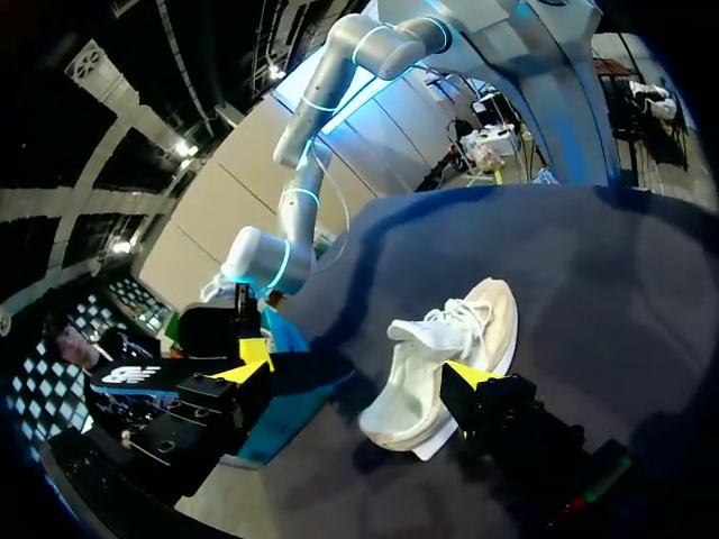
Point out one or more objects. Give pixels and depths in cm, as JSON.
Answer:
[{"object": "shoe", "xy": [449, 355], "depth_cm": 23.6}]

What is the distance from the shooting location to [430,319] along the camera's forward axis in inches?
11.63

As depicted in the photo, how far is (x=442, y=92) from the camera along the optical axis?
217.0 cm

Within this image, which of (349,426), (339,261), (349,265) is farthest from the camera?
(339,261)

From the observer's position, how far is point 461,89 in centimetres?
194.1

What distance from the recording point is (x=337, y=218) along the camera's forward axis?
90.31 inches

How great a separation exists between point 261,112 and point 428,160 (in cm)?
188.3

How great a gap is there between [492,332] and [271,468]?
0.57 meters

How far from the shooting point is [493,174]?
185.5 centimetres

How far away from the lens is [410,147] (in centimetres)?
231.8

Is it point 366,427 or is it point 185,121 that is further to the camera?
point 185,121

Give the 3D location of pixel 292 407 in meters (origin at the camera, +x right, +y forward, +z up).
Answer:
(-0.135, 0.428, -0.275)

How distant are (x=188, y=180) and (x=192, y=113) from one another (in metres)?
1.82

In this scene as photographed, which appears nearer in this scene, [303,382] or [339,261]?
[303,382]

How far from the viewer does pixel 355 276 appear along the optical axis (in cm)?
73.9

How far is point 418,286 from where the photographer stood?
51.1cm

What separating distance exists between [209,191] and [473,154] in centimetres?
263.1

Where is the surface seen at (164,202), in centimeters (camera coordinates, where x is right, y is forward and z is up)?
(-521.4, 462.5, 196.4)
